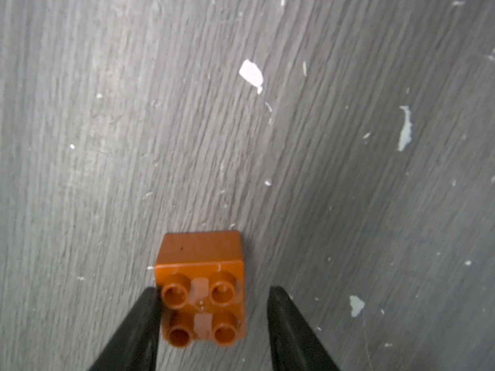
1. Quick one: fingertip distance to the square orange studded plastic brick at (199, 258)?
1.8 cm
